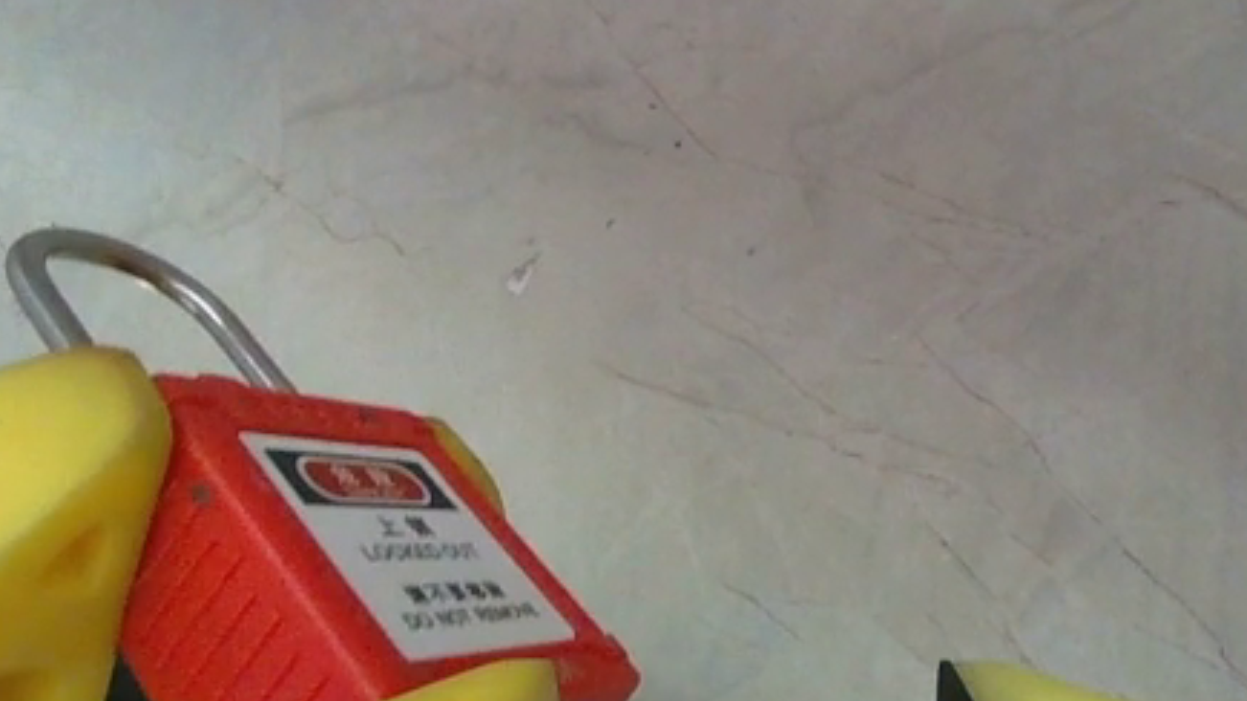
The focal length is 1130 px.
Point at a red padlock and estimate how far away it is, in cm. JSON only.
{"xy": [337, 564], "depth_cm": 9.8}
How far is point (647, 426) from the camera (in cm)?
23.3
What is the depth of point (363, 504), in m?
0.11
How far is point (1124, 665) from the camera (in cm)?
18.3
